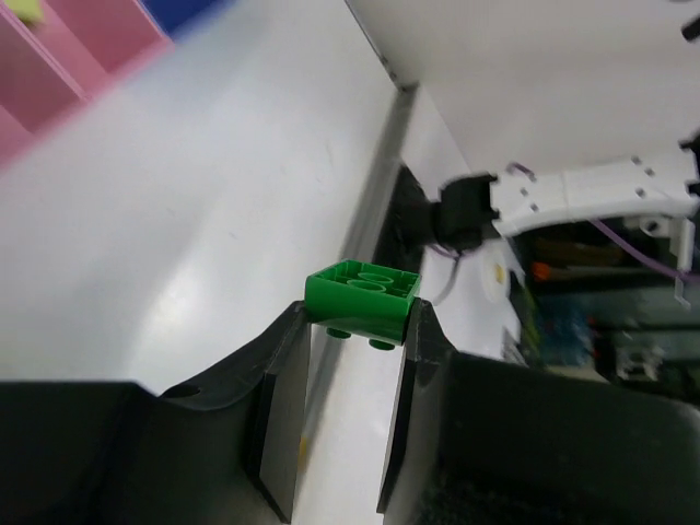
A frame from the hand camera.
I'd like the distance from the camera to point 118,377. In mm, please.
Roughly 293 mm.

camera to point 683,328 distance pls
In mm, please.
Point 683,328 sits about 3929 mm away.

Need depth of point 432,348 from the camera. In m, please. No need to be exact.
Depth: 0.10 m.

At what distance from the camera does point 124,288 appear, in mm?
I'd say 303 mm.

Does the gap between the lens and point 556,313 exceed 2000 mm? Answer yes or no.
yes

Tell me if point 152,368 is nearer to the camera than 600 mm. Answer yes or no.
yes

